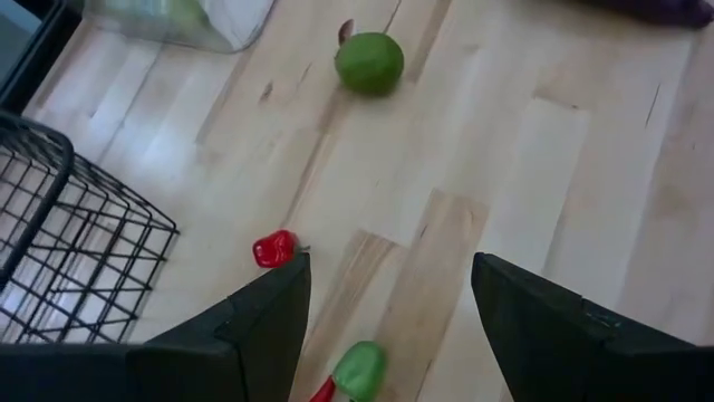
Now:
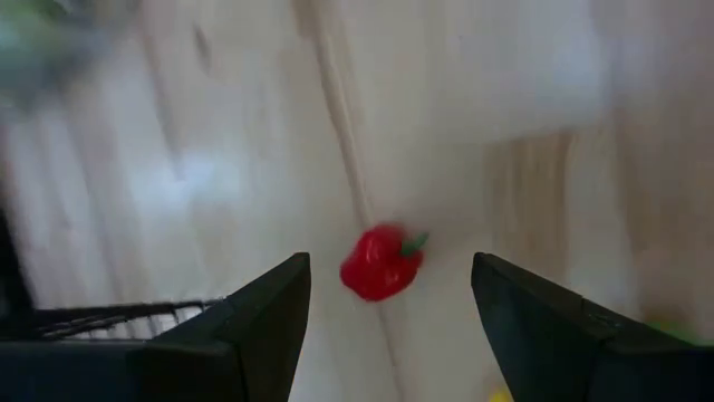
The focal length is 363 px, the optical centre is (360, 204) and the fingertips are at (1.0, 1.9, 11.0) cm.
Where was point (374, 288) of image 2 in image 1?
[267, 258]
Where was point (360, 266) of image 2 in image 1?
[268, 245]
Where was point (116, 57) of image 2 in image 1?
[217, 59]
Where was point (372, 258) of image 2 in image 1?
[277, 243]
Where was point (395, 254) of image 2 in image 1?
[289, 247]
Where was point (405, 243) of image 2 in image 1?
[297, 245]
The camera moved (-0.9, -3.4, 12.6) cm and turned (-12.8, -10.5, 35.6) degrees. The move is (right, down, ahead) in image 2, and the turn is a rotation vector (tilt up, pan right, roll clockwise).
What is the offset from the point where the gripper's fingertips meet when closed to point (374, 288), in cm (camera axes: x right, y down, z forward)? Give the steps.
In image 1: (267, 258)
Lens distortion: small
With the camera's turn undone = (267, 258) rotated by (12.8, 10.5, -35.6) degrees = (355, 203)
Disparity in y = 203 - 288 = -85 px
Pixels from centre = 203 - 204 = -1 px
Depth = (focal length * move down - pixels from centre * move ahead) / disparity = (363 * (-3.4) - (-1) * 12.6) / (-85) = (-1234.2 - (-12.6)) / (-85) = -1221.6 / (-85) = 14.4 cm
Right of the camera = (x - centre x) * depth / focal length = (374 - 360) * 14.4 / 363 = 0.6 cm
Down from the camera = (y - centre y) * depth / focal length = (288 - 204) * 14.4 / 363 = 3.3 cm
From the fingertips = (right, down, depth) - fingertips = (0.6, 3.3, 14.4) - (1.0, 1.9, 11.0) = (-0.4, 1.4, 3.4) cm
Between the fingers? no
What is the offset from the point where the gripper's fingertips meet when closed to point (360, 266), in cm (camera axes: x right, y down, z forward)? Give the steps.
In image 1: (268, 245)
Lens distortion: small
With the camera's turn undone = (268, 245) rotated by (12.8, 10.5, -35.6) degrees = (349, 193)
Disparity in y = 193 - 266 = -73 px
Pixels from centre = 193 - 204 = -11 px
Depth = (focal length * move down - pixels from centre * move ahead) / disparity = (363 * (-3.4) - (-11) * 12.6) / (-73) = (-1234.2 - (-138.6)) / (-73) = -1095.6 / (-73) = 15.0 cm
Right of the camera = (x - centre x) * depth / focal length = (360 - 360) * 15.0 / 363 = 0.0 cm
Down from the camera = (y - centre y) * depth / focal length = (266 - 204) * 15.0 / 363 = 2.6 cm
From the fingertips = (right, down, depth) - fingertips = (0.0, 2.6, 15.0) - (1.0, 1.9, 11.0) = (-1.0, 0.7, 4.0) cm
Between the fingers? no
